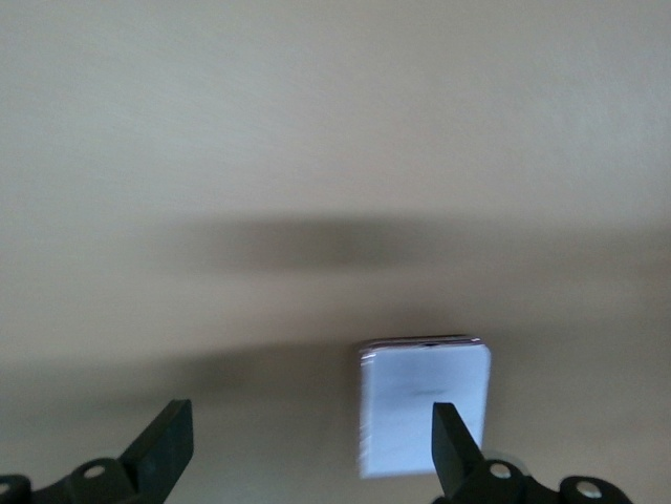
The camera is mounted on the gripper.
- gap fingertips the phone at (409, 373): 3.2 inches.
